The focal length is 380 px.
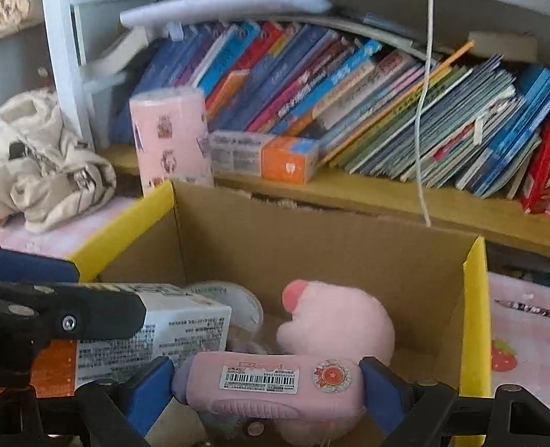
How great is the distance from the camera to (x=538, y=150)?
0.394 m

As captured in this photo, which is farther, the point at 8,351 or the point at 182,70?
the point at 182,70

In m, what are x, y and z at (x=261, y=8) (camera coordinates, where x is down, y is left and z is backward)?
(-0.239, 0.013, -0.380)

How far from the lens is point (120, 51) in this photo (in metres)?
0.483

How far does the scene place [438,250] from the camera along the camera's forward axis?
0.242m

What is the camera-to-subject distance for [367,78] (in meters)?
0.437

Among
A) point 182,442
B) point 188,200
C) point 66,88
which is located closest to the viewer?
point 182,442

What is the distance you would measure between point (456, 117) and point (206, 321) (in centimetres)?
38.0

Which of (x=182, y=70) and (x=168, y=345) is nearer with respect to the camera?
(x=168, y=345)

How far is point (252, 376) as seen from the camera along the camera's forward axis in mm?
126

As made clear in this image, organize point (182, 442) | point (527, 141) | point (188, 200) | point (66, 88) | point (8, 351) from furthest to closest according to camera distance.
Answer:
point (66, 88), point (527, 141), point (188, 200), point (182, 442), point (8, 351)

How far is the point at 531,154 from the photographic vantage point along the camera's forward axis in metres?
0.403

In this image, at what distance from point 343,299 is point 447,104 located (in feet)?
0.997

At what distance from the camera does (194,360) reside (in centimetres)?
13.1

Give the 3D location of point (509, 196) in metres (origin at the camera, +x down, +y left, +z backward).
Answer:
(-0.044, -0.308, -0.441)

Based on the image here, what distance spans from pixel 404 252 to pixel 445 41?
0.344 metres

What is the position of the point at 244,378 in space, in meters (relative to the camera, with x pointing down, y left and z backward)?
(0.053, 0.011, -0.125)

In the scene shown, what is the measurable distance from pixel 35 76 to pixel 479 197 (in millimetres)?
1012

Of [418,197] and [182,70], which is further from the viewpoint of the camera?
[182,70]

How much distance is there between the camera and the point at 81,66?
1.619 feet

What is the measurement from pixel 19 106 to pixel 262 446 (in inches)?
24.29

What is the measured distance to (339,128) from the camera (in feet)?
1.576

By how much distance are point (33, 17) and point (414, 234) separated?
65.2cm
